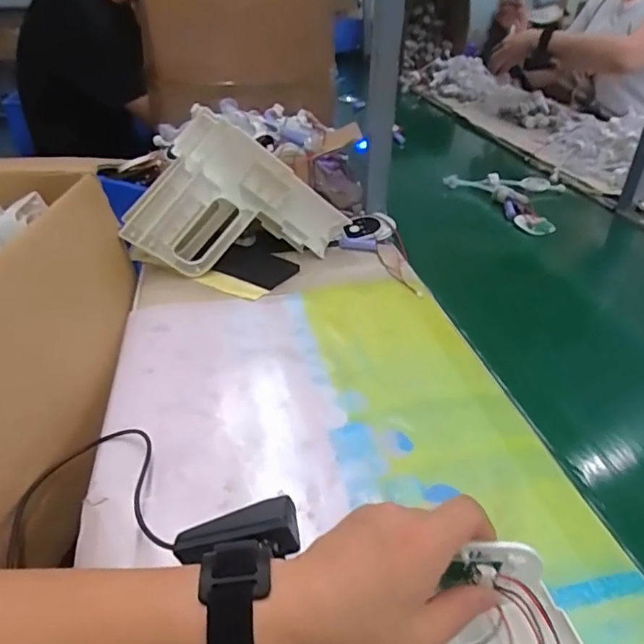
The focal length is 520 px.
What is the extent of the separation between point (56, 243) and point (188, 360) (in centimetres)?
15.9

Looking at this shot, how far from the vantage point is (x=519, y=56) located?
1.205 metres

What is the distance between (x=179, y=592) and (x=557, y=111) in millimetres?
1353

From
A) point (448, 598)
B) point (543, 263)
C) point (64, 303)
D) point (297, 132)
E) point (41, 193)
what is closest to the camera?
point (448, 598)

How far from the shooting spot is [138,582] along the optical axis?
0.264m

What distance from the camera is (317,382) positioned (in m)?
0.485

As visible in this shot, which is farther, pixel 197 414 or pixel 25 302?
pixel 197 414

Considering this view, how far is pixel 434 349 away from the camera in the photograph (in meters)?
0.517

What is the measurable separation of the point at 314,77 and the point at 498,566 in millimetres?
971

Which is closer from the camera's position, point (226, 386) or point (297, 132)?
point (226, 386)

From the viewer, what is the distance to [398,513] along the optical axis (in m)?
0.263

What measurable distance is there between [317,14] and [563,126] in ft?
2.073

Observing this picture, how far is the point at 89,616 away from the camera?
0.251 metres

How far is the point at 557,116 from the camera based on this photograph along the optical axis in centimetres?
125.4

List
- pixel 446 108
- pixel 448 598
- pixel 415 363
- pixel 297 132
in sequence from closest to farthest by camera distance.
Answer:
pixel 448 598 → pixel 415 363 → pixel 297 132 → pixel 446 108

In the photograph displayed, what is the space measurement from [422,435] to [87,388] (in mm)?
292

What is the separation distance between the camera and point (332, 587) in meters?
0.246

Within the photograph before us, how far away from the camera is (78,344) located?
451 millimetres

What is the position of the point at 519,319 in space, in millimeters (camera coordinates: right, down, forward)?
(667, -9, 1760)

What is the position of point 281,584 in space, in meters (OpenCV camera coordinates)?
(-0.020, 0.128, 0.254)

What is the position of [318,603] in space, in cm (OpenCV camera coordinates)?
(-0.2, 13.2, 24.4)

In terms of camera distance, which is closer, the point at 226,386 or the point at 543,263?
the point at 226,386

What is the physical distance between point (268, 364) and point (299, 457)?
0.389 ft
